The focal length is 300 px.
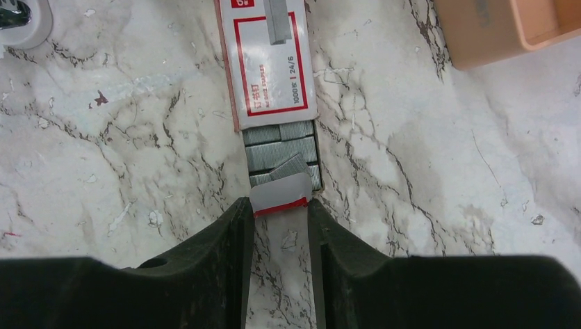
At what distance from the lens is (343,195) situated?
15.9 centimetres

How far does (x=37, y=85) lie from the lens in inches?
5.38

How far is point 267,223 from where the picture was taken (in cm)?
15.6

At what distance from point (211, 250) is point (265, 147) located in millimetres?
68

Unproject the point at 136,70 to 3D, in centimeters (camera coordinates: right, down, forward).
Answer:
(-7.2, -4.4, 14.0)

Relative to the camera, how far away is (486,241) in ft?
0.562

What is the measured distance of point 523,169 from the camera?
0.168 metres

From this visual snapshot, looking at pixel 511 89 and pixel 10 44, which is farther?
pixel 511 89

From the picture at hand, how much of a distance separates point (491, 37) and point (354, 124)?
0.068 meters

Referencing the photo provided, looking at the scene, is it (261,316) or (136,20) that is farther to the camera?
(261,316)

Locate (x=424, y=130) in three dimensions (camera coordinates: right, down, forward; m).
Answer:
(0.071, -0.018, 0.159)

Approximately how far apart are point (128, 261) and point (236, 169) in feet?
0.235

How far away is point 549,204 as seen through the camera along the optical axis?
173 mm

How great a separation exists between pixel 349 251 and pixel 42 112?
151 millimetres

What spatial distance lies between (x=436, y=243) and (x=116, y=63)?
0.189 metres

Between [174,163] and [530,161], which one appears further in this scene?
[530,161]

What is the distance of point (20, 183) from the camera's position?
0.141 metres

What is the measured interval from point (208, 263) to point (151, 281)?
3.0 centimetres

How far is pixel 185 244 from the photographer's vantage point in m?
0.089

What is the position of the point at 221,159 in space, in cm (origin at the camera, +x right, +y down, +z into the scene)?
(-3.4, -0.2, 15.0)

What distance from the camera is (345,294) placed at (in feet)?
0.162
